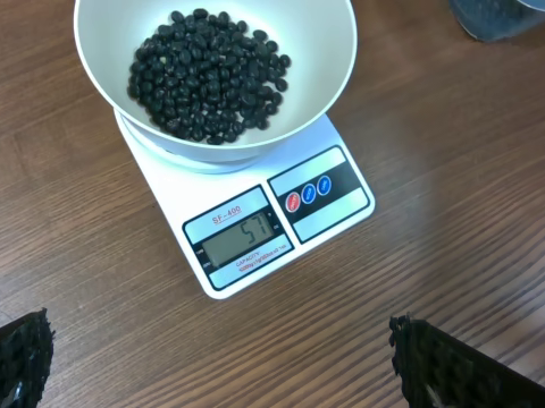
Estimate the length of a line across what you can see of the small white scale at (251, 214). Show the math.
Physical size ~ 14.8 cm
Edges: (163, 209), (328, 121)
Size in the image = sqrt((328 - 163)**2 + (209 - 121)**2) = 187 px
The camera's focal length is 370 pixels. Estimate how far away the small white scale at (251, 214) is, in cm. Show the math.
Depth = focal length * physical size / size in the image = 370 * 14.8 / 187 = 29.3 cm
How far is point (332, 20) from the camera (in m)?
0.242
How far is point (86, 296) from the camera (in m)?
0.269
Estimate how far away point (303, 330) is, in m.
0.279
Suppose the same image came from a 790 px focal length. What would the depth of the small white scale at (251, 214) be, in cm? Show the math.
Depth = focal length * physical size / size in the image = 790 * 14.8 / 187 = 62.5 cm
